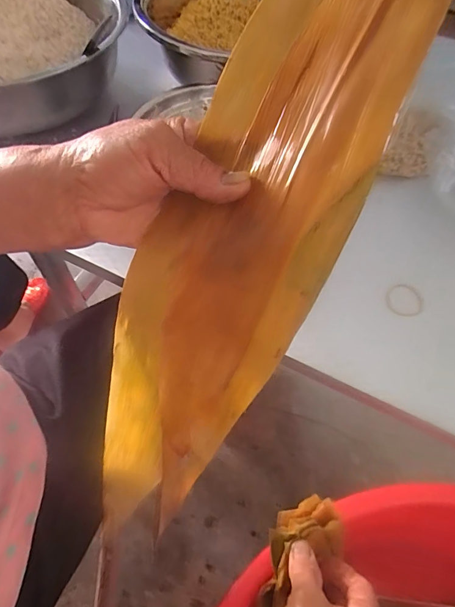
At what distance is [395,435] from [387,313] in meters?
0.441

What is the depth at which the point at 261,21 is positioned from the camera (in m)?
0.200

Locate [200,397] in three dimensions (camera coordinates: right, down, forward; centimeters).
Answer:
(-1.6, 5.6, 24.3)

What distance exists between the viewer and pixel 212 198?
200mm

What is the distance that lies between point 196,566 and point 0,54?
36.47 inches

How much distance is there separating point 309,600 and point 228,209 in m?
0.273

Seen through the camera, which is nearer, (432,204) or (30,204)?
(30,204)

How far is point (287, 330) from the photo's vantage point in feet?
0.647

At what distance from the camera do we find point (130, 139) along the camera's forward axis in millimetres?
186

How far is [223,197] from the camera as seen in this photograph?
19.8 cm

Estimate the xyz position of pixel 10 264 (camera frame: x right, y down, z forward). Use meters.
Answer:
(-0.444, -0.081, 0.804)

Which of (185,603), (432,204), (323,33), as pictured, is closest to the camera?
(323,33)

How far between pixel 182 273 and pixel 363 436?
2.600 ft

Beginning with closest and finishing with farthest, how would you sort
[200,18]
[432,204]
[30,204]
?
[30,204], [432,204], [200,18]

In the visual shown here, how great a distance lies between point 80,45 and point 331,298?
58.6 cm

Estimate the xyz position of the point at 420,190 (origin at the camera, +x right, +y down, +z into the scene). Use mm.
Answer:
(257, -150, 518)

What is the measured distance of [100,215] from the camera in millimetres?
208

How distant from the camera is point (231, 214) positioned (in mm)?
202

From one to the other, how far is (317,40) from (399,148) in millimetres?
429

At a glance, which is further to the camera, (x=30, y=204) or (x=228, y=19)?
(x=228, y=19)

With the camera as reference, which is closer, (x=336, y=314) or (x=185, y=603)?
(x=336, y=314)

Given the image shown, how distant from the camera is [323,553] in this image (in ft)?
1.164

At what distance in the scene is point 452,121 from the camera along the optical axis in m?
0.495
